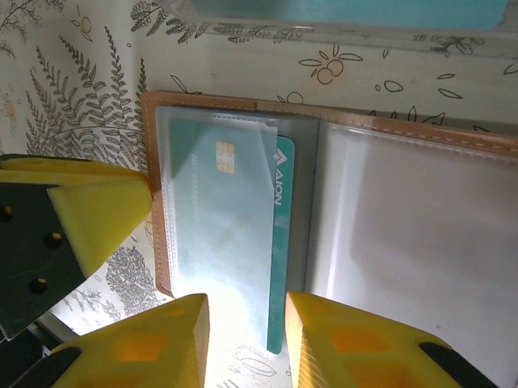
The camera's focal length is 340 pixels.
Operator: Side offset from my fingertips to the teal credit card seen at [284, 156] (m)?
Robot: 0.012 m to the right or so.
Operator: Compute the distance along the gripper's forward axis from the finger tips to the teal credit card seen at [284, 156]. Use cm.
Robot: Roughly 2.8 cm.
